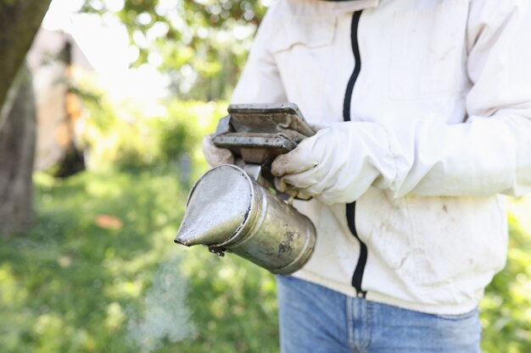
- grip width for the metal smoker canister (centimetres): 10.7
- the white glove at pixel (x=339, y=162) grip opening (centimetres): 12.0
